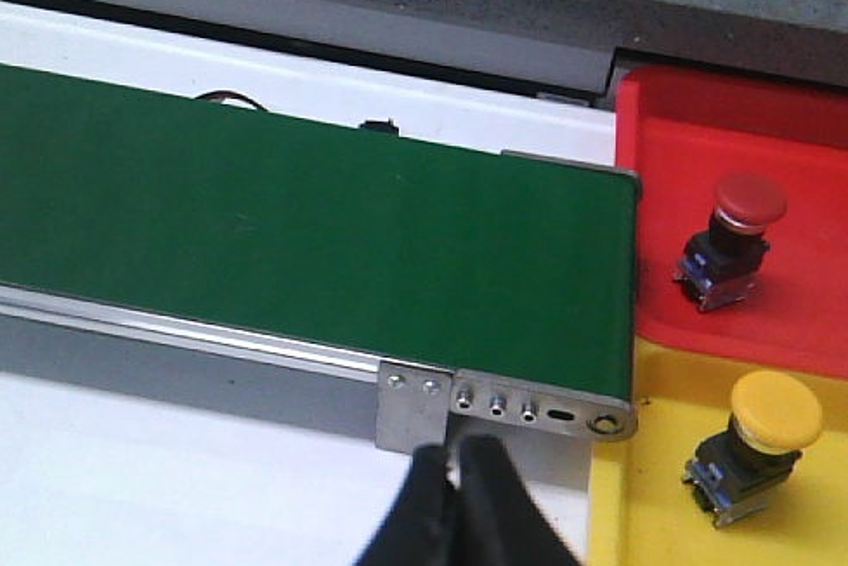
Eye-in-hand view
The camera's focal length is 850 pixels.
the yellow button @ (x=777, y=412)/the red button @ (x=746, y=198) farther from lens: The red button.
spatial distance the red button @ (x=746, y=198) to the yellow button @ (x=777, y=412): 133mm.
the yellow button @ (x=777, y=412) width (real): 36mm.
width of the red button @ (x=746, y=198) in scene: 36mm.
